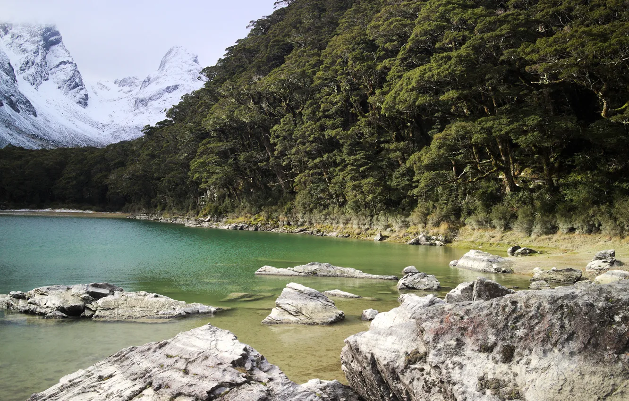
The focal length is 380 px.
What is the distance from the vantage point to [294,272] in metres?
16.4

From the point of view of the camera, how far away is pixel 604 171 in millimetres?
20891

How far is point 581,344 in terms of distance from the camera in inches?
139

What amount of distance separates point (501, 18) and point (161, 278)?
24.4 meters

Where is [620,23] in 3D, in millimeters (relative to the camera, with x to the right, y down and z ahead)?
(15318, -8869, 19234)

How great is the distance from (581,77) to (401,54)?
45.8 feet

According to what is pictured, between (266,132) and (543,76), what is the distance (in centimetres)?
3435

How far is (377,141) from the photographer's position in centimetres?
3666

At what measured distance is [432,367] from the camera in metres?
4.06

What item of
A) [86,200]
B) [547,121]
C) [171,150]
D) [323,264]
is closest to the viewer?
[323,264]

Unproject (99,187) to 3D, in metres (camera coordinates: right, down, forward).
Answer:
(-43.74, -2.74, 78.19)

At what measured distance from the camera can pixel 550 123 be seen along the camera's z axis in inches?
840

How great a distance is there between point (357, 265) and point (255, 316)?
9452 millimetres

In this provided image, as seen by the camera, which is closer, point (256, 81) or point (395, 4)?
point (395, 4)

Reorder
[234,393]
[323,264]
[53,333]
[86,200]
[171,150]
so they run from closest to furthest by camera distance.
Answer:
[234,393]
[53,333]
[323,264]
[171,150]
[86,200]

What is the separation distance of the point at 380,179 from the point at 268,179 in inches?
838

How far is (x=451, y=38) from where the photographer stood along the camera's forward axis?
26531 millimetres

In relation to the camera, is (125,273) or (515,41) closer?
(125,273)

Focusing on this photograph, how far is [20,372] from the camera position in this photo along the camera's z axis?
21.9 ft

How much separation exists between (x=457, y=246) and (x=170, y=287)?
18753mm

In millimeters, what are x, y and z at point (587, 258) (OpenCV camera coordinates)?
(11866, 2533, 16703)

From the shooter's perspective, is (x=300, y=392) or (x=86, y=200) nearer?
(x=300, y=392)

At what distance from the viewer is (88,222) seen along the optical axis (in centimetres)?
4997
